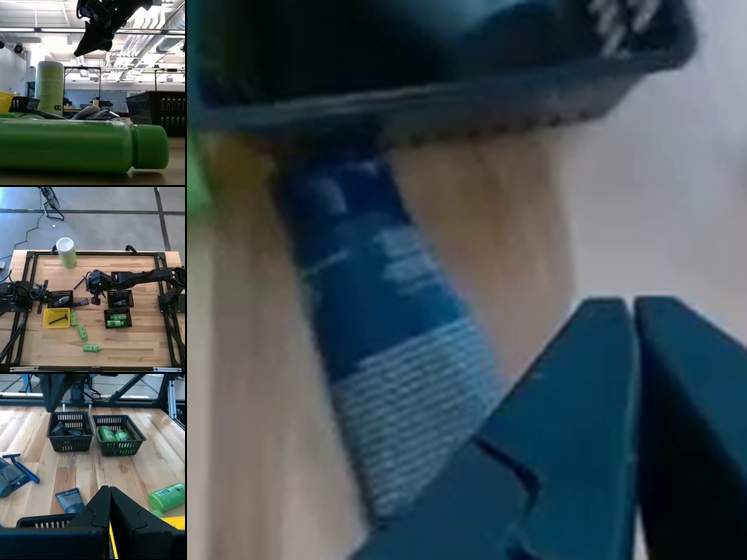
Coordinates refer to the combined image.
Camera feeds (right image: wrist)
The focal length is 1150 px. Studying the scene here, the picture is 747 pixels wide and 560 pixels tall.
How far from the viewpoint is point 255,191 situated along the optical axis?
290mm

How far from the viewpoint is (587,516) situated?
6.6cm

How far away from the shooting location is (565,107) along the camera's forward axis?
0.875ft

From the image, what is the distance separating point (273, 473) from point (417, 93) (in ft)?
0.306

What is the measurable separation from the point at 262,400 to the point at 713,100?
137mm

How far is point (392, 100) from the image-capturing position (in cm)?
24.0

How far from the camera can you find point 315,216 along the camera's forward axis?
26.2 cm

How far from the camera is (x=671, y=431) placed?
0.085m

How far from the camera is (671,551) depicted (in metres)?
0.089

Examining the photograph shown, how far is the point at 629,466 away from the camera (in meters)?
0.072

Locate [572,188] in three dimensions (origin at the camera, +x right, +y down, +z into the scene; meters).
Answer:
(0.027, -0.024, 0.289)

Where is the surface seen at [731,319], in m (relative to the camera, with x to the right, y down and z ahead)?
(0.065, 0.009, 0.278)

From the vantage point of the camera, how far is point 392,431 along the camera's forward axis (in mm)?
256

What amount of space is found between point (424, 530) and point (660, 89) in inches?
9.77

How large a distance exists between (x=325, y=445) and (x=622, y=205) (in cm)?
9.2

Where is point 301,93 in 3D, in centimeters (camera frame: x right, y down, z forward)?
(-4.2, -4.9, 29.5)
